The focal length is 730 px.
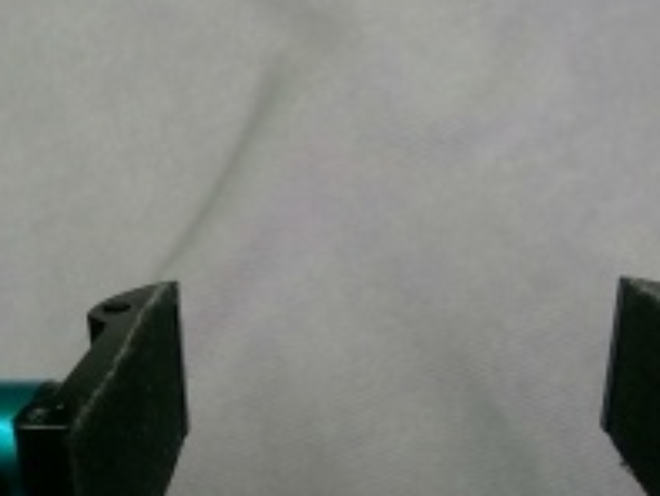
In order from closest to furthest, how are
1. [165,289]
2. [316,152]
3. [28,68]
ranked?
[165,289] → [316,152] → [28,68]

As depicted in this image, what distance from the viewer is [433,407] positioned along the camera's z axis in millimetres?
142

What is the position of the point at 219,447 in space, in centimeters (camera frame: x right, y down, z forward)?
(-2.2, 4.0, 14.1)

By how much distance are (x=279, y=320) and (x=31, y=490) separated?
94 mm

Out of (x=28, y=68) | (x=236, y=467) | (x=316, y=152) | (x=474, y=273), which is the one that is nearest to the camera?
(x=236, y=467)

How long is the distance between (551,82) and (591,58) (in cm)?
1.5

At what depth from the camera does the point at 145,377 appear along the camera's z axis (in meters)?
0.086

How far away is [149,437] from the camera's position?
0.084 metres

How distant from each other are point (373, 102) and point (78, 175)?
8.1 centimetres

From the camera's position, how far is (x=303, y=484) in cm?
13.5

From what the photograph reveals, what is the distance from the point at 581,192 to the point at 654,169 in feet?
0.064

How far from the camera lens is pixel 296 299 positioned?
0.161 metres

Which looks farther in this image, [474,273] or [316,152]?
[316,152]

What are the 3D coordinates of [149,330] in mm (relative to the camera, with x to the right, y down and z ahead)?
(-22, 10, 89)

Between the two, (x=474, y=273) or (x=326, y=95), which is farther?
(x=326, y=95)

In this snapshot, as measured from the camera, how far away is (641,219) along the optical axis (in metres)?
0.167

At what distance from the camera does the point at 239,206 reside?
180 mm

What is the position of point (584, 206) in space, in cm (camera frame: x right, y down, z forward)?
(5.9, -0.9, 17.1)

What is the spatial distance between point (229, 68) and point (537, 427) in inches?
5.27

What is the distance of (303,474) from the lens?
13.6 cm

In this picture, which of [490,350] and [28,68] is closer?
[490,350]

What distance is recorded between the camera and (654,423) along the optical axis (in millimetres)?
90
